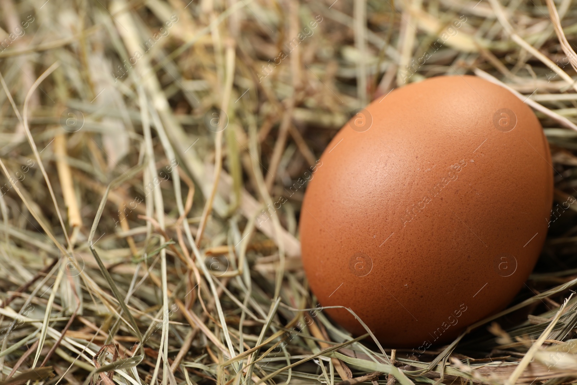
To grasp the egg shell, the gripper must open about 0.042 m.
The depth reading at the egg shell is 0.082 m.
